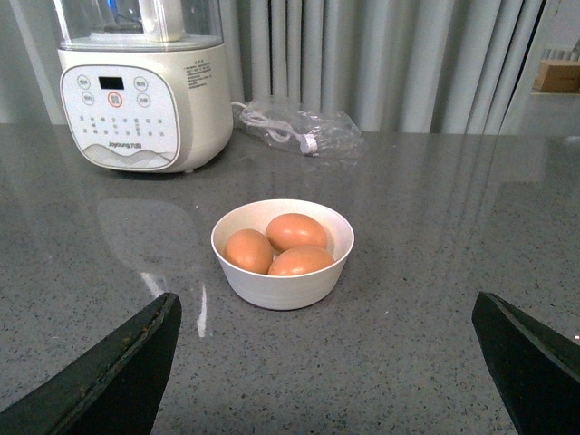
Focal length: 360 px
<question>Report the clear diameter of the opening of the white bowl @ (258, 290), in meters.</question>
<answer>0.11m</answer>
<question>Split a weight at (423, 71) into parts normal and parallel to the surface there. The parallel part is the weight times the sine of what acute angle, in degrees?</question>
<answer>87°</answer>
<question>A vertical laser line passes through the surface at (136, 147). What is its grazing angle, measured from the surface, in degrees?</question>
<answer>1°</answer>
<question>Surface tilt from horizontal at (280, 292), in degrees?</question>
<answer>75°</answer>
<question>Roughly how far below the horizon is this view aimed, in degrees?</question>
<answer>30°</answer>
